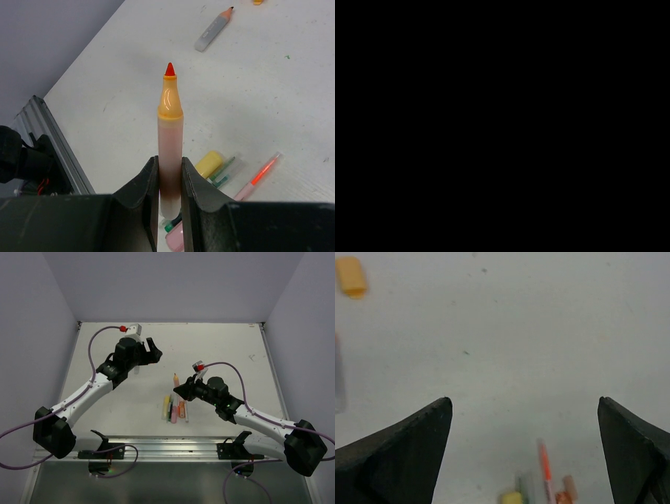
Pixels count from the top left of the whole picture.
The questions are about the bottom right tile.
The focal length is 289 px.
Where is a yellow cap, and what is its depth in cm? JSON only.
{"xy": [352, 276], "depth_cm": 31.4}
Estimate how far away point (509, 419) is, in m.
0.38
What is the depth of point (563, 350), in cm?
44.5
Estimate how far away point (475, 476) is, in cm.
34.1
